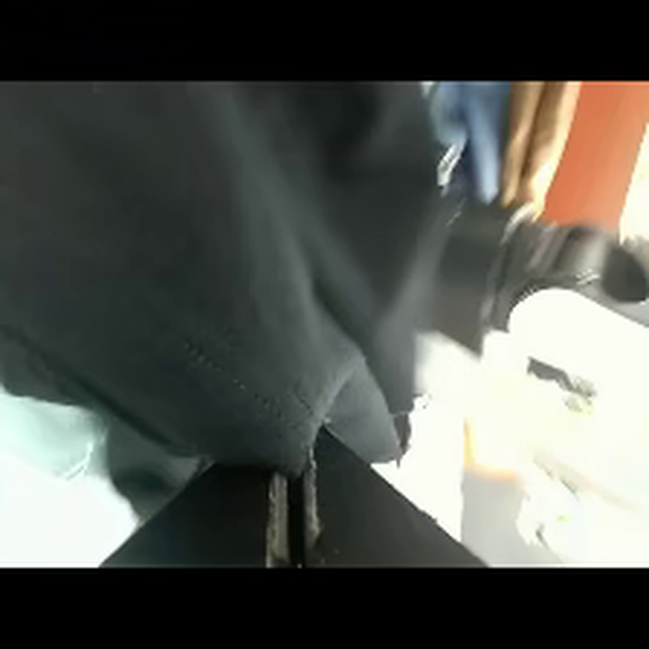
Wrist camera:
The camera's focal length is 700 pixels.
Is the spot at pixel (24, 508) more remote from the camera than the spot at pixel (97, 537)? True or false?
false
What's the depth of the spot at pixel (33, 476) in this frame? A rough figure will do.
0.23 meters
Tell me if the spot at pixel (44, 496) is beyond 0.1 meters from the camera. True or false?
true
does the spot at pixel (62, 430) exceed 0.1 meters in distance from the camera
True or false?
true
I'd like the distance from the camera to the spot at pixel (108, 531). A rough figure will do.
0.28 meters
How far does the spot at pixel (97, 537) sit from the spot at pixel (24, 508)? A rough figure will do.
0.05 meters
Estimate depth: the spot at pixel (79, 430). A rough figure will do.
0.25 meters
